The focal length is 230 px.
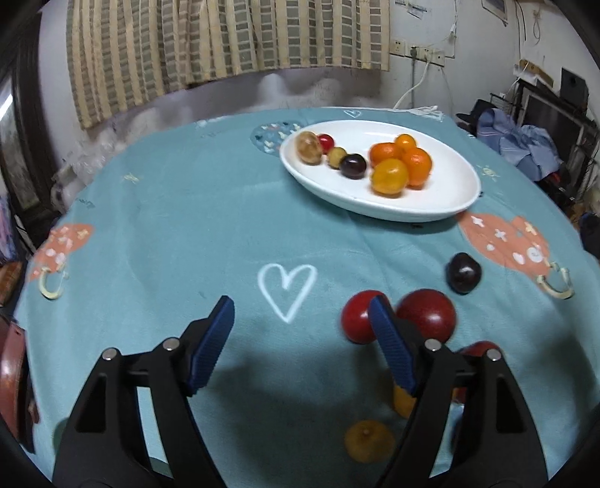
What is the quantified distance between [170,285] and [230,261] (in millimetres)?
56

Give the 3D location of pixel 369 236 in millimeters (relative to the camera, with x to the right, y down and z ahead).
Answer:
(61, -2, 196)

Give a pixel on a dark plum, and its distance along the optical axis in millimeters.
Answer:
[463,273], 143 millimeters

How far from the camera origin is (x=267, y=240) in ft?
0.655

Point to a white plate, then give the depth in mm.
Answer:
(443, 195), 235 mm

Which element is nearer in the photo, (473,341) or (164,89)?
(473,341)

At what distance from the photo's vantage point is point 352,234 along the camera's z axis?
199 millimetres

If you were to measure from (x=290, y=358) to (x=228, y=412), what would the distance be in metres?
0.053

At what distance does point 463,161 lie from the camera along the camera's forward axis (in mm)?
250

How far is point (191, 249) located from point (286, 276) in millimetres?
94

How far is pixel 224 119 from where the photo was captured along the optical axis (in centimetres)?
48.4

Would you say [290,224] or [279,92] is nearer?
[290,224]

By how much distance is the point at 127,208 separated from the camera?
0.245m

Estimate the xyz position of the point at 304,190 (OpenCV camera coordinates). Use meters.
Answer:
(0.005, -0.052, 0.251)

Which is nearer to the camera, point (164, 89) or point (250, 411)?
point (250, 411)

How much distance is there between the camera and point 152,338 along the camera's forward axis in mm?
132

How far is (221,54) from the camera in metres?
0.575

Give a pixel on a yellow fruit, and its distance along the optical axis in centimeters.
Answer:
(389, 177), 21.3 centimeters

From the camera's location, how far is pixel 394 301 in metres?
0.150

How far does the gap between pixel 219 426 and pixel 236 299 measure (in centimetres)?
9.1
